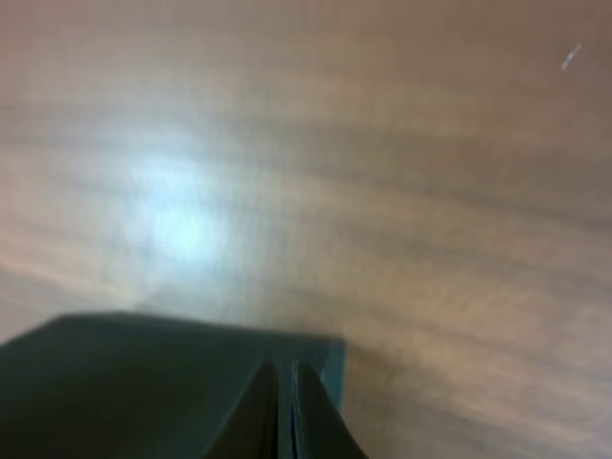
(1) How far away does the spot at pixel (x=417, y=437) sit from the point where this was shot?
Solution: 12.1 inches.
(2) If you measured straight from the spot at pixel (x=510, y=338) to the spot at pixel (x=480, y=124) with a ruler, what would you get?
Solution: 6.5 inches.
(3) How far is the spot at pixel (x=360, y=409) from me, looking through this camera?
Solution: 12.5 inches.
(4) How far would I have to move to get from the spot at pixel (x=360, y=409) to the spot at pixel (x=417, y=437) in a straight line?
Solution: 1.8 inches.
(5) Could you tell me how far apart the spot at pixel (x=587, y=140) and the spot at pixel (x=494, y=313) really are?
Solution: 5.7 inches.
(6) distance from camera to the spot at pixel (x=510, y=338)?
Solution: 12.0 inches.
(7) Range to the spot at pixel (x=494, y=313)?
Solution: 12.2 inches.
